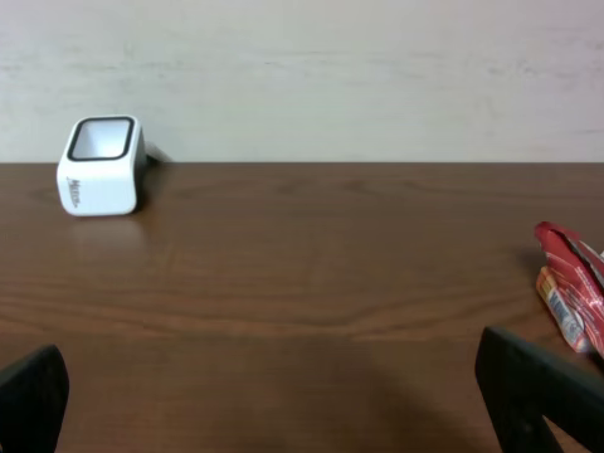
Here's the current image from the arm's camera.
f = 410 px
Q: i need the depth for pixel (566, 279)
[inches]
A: Around 13.3 in.
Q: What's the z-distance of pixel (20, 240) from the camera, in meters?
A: Roughly 0.415 m.
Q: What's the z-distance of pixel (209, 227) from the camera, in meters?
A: I'd estimate 0.455 m.
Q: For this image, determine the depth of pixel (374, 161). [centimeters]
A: Close to 61.6 cm.
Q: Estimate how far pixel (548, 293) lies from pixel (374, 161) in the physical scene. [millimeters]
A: About 314 mm, straight-line.
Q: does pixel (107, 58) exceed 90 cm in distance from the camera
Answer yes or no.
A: no
